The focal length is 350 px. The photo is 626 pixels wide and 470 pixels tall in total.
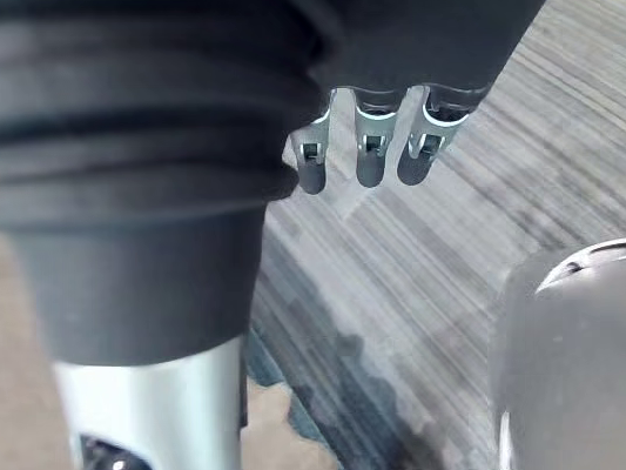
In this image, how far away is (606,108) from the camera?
0.514 m

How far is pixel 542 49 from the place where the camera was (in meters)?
0.570

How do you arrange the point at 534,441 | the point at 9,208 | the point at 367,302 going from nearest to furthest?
1. the point at 9,208
2. the point at 534,441
3. the point at 367,302

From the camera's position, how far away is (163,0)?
0.040 meters

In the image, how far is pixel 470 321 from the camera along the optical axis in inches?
22.17

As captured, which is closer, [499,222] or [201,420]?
[201,420]

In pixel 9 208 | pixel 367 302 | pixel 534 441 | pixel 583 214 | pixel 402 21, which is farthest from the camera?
pixel 367 302

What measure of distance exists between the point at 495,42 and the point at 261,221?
0.233 ft

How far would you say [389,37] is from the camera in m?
0.075

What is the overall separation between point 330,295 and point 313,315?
56 mm

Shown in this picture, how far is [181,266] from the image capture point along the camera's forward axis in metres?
0.051

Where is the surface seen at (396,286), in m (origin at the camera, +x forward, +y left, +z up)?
(0.632, -0.151, -0.092)

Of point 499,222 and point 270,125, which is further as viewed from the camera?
point 499,222

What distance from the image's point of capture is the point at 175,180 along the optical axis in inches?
1.81

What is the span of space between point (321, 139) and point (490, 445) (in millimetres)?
584

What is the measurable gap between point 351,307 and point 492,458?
0.328 meters

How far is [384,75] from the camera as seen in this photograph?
3.53 inches

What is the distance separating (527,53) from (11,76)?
71.7cm

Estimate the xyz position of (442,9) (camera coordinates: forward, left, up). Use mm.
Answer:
(72, -26, 44)

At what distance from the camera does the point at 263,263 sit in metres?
0.789

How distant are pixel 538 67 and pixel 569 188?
205mm

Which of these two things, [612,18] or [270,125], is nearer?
[270,125]

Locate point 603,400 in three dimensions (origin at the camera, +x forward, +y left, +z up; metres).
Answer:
(0.138, -0.120, -0.068)
